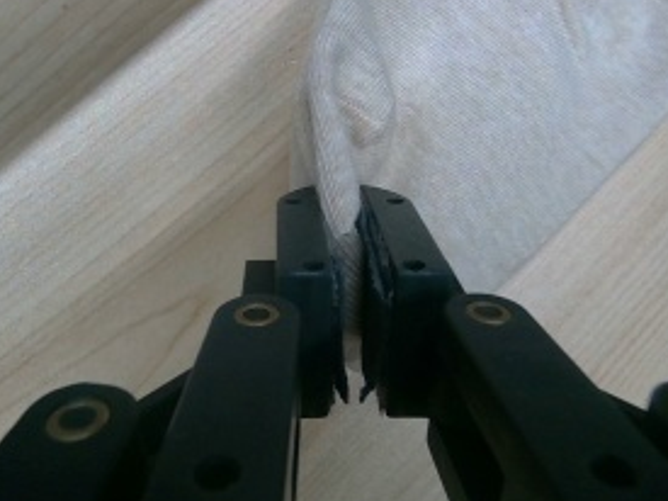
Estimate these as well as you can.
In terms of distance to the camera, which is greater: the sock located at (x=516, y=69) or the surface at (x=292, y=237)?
The sock located at (x=516, y=69)

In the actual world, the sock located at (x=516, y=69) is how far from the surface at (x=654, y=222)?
6.2 centimeters

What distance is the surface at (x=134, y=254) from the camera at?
11.6 centimeters

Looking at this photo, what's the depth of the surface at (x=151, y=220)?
11.7 centimeters

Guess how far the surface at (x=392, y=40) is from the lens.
11.6 centimeters

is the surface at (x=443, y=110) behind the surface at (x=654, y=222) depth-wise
Nope

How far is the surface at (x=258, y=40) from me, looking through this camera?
12.3 centimeters

